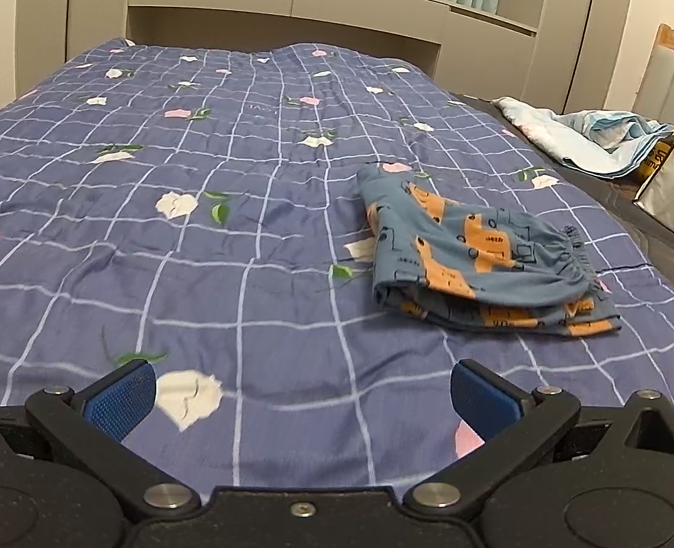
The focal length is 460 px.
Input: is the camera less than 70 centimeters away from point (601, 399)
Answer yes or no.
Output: yes
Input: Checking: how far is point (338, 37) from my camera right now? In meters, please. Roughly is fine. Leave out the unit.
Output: 1.82
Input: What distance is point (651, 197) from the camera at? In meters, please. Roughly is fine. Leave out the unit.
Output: 0.81
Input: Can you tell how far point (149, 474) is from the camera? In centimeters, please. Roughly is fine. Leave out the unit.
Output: 6
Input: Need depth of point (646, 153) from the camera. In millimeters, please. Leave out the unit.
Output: 954
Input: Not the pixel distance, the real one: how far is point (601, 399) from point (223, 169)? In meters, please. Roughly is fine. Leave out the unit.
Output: 0.44
